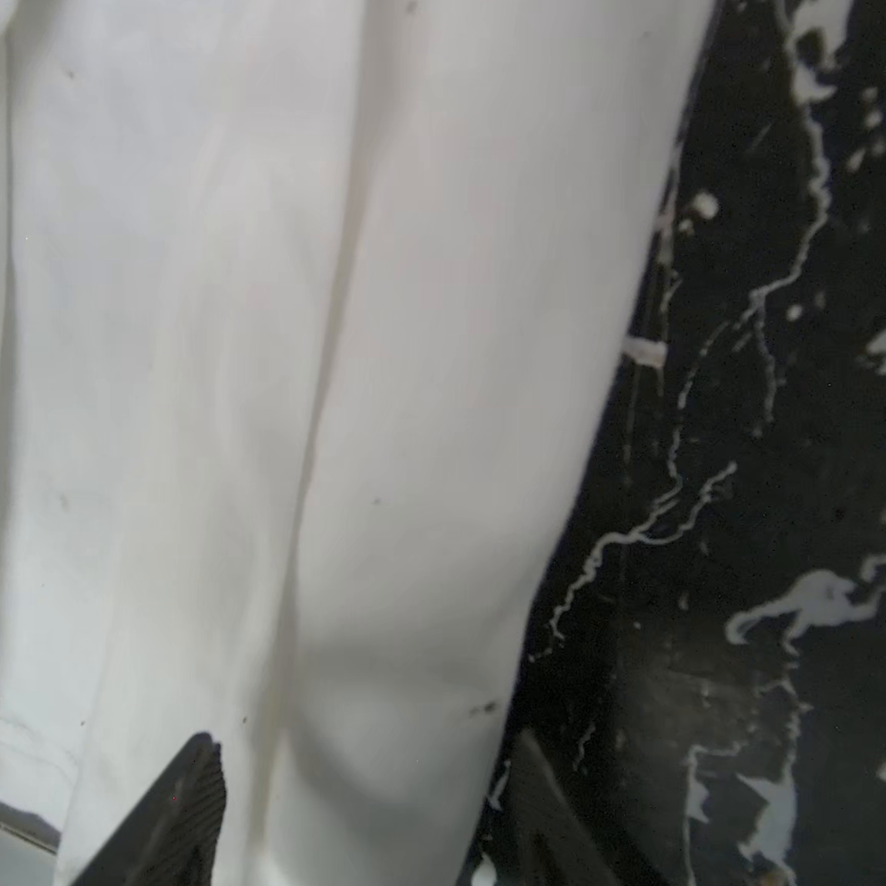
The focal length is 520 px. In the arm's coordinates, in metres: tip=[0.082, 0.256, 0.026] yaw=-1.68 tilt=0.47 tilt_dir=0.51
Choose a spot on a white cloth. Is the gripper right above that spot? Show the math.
White cloth: at (283, 243)
Where the gripper would land: (397, 700)
Gap right in the picture ≈ -0.021 m
Gap up in the picture ≈ 0.087 m
Picture right, in the arm's axes = (cos(yaw), sin(yaw)) = (cos(-1.68), sin(-1.68)) = (-0.109, -0.994)
Picture up, in the arm's axes = (-sin(yaw), cos(yaw)) = (0.994, -0.109)
Move = gap right × picture right + gap up × picture up = -0.021 × (-0.109, -0.994) + 0.087 × (0.994, -0.109) = (0.089, 0.011) m
Target = tip + move = (0.082, 0.256) + (0.089, 0.011) = (0.171, 0.267) m
Length of the move = √(0.089² + 0.011²) = 0.090 m
Lined up (within 0.02 m)? 0.090 ≥ 0.02, so no
